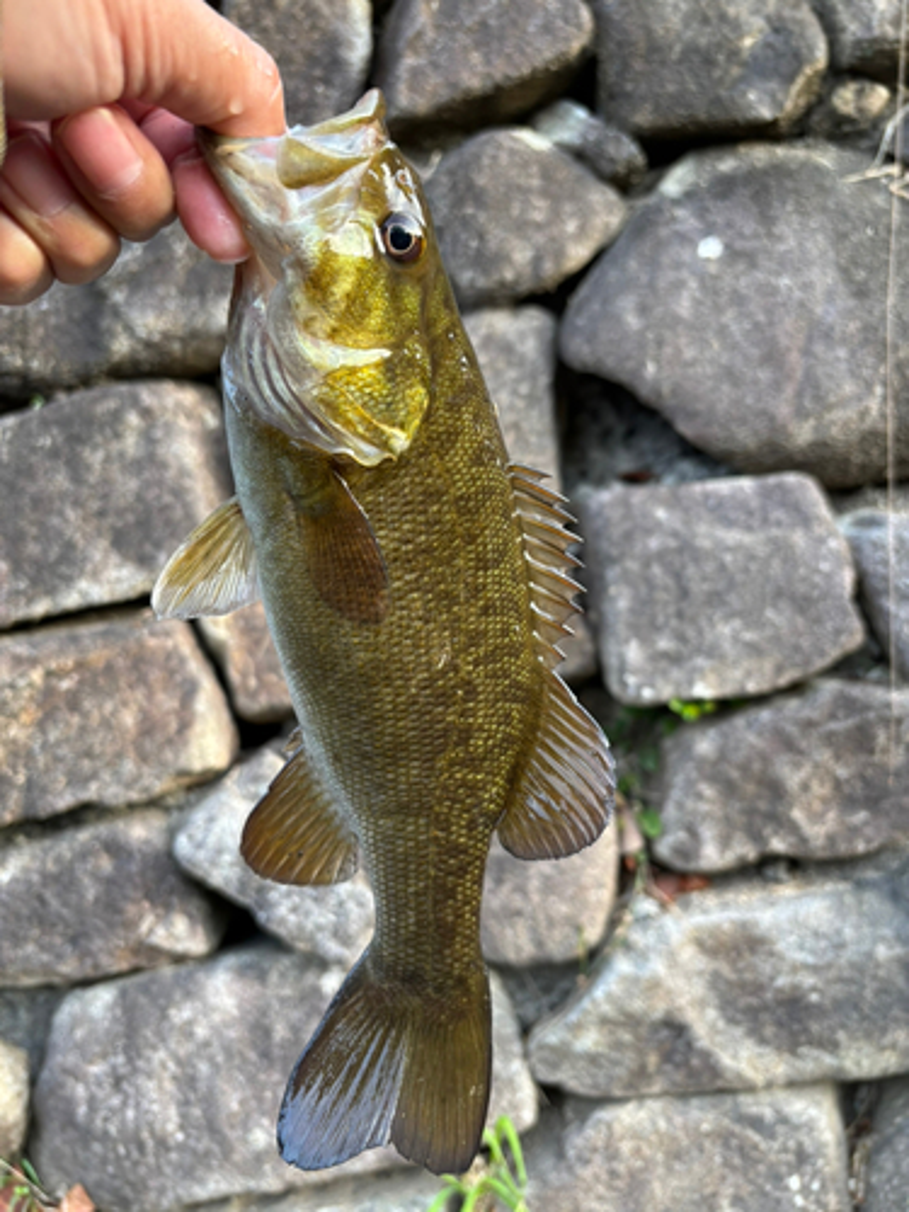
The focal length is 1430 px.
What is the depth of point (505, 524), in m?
0.602
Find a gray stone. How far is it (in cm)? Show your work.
Pixel: (718, 587)
Opposite edges: (592, 587), (852, 585)
Apparent size = √((852 − 592)² + (587 − 585)²) = 260 px
Real size ≈ 16.0 cm
Distance = focal length × real size ÷ apparent size = 1430 × 16.0 ÷ 260 = 88.0 cm
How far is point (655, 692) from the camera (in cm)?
88.2
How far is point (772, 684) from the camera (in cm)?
87.5
